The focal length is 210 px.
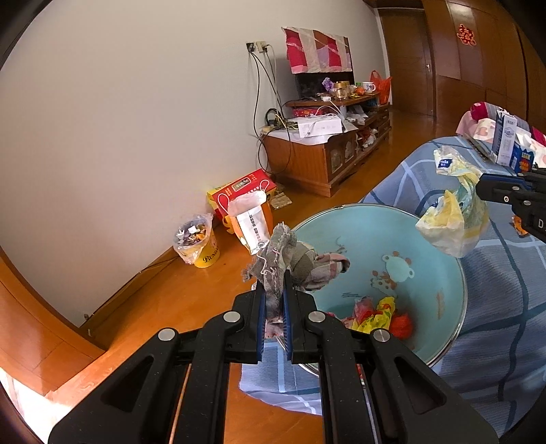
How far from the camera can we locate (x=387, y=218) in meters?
0.261

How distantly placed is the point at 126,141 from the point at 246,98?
2.568 ft

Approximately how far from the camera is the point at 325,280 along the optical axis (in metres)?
0.144

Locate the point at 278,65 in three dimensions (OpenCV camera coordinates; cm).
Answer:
(3.7, -114.9, 120.8)

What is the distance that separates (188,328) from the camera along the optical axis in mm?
817

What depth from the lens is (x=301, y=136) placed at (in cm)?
108.3

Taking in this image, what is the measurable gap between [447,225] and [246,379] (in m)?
0.402

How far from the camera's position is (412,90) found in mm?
2593

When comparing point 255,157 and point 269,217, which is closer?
point 269,217

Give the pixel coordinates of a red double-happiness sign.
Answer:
(466, 35)

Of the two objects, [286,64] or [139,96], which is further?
[286,64]

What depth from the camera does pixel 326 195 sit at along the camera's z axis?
52.97 inches

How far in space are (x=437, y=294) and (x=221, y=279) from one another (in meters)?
0.951

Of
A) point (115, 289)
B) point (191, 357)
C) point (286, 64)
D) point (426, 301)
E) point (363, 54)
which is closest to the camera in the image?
point (191, 357)

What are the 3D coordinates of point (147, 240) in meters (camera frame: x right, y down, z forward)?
(-0.722, 0.091, 1.054)

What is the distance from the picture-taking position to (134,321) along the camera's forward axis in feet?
2.852

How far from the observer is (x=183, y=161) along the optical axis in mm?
1071

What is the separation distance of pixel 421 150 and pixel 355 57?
2.620 metres
